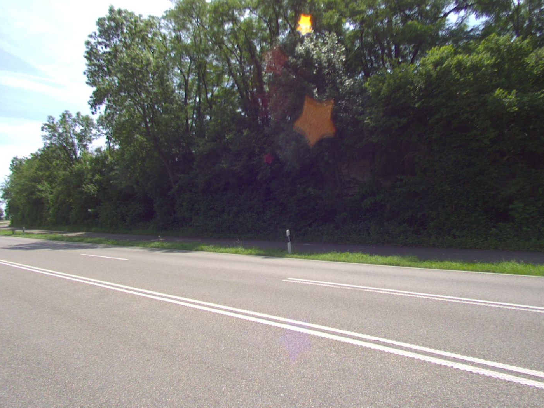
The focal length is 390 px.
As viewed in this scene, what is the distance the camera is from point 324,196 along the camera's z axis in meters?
23.0

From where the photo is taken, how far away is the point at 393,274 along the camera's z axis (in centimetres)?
998

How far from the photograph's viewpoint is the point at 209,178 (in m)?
27.6

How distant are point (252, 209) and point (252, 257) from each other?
1260 centimetres

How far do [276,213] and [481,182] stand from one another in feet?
39.7

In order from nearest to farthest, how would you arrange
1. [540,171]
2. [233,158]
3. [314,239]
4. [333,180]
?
[540,171] → [314,239] → [333,180] → [233,158]

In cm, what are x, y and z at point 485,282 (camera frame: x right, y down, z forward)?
(469, 167, 862)

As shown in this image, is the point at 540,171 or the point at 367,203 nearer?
the point at 540,171

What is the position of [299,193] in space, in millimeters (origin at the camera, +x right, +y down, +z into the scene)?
(1695, -644, 24210)

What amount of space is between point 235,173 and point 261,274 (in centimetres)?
1771

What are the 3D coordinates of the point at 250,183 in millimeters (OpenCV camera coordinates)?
(-1656, -1499, 29269)

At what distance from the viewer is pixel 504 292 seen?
729 cm

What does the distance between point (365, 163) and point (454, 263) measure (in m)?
12.6

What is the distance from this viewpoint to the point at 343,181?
2493 centimetres

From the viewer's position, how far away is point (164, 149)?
35.5 meters

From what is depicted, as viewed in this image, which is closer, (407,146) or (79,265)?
(79,265)

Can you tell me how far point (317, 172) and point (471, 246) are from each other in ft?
38.1

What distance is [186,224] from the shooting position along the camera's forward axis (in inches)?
1340

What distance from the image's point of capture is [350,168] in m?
24.6

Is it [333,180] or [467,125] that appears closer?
[467,125]

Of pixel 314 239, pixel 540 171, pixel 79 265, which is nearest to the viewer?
pixel 79 265

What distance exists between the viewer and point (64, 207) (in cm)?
5425

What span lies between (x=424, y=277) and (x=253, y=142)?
19091 millimetres
